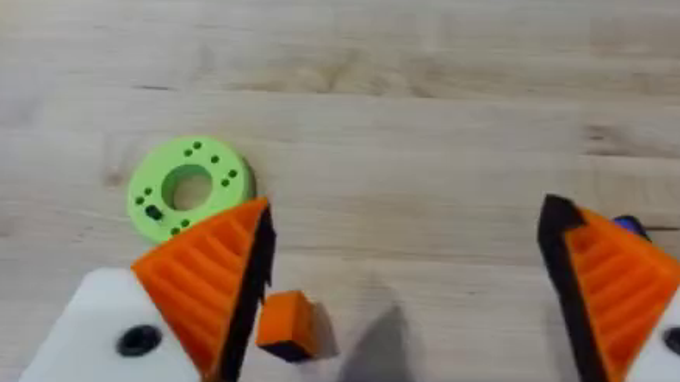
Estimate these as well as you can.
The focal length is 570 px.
- closest between the spot at (145, 44) and the spot at (673, 170): The spot at (673, 170)
- closer to camera (the spot at (556, 103) vs the spot at (210, 36)): The spot at (556, 103)
- depth of the spot at (576, 134): 42.7 cm
- the spot at (2, 367) z-depth: 41.4 cm
- the spot at (485, 65) depth from viewpoint: 46.1 cm
- real distance the spot at (485, 65) to the spot at (576, 134): 9.4 cm
